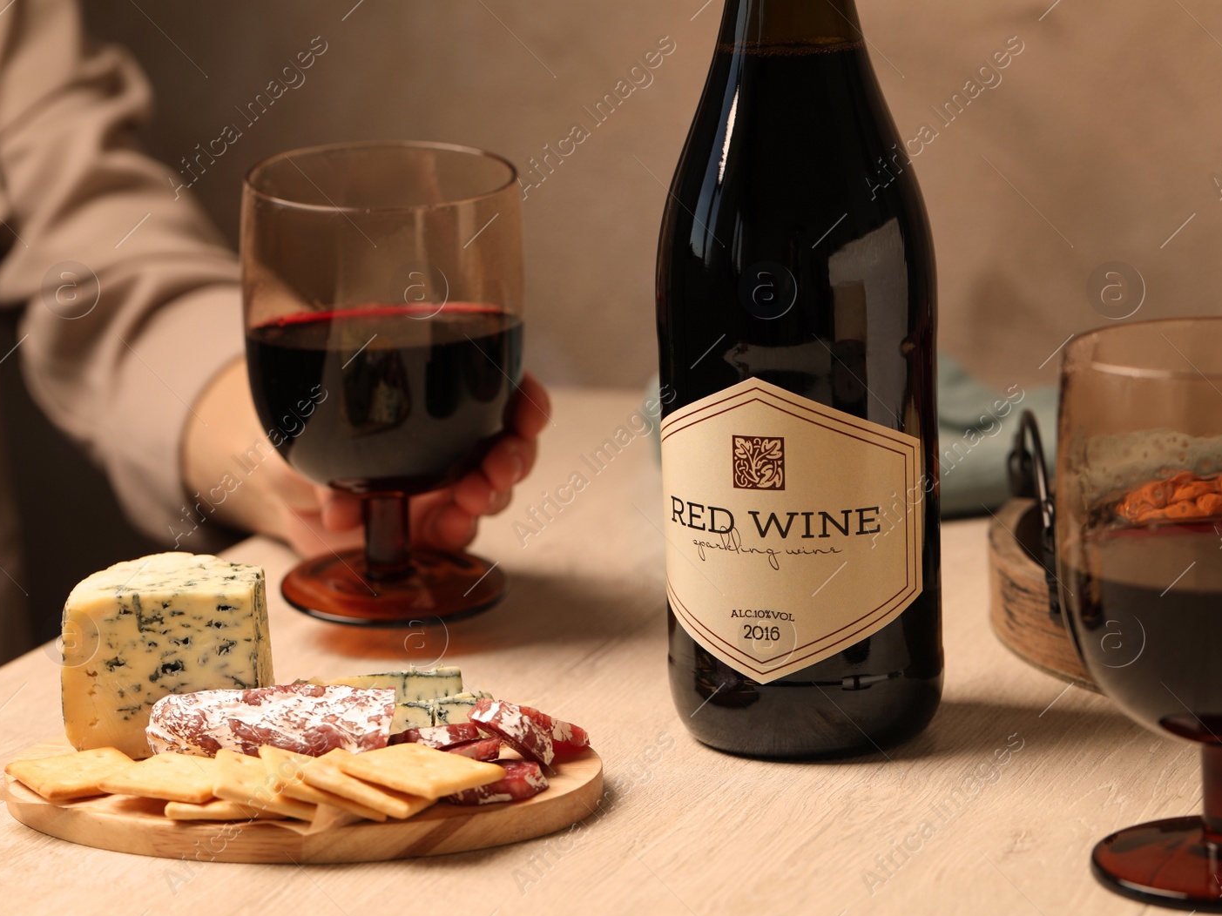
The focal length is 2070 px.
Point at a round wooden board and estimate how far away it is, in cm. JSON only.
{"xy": [307, 849], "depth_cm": 54.4}
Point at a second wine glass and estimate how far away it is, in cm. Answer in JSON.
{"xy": [383, 351], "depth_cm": 68.7}
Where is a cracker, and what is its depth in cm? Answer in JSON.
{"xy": [419, 771], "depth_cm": 55.0}
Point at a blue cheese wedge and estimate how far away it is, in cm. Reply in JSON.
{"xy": [158, 641], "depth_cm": 59.9}
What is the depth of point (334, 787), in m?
0.54
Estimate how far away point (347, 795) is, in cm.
54.1
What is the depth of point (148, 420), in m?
0.96
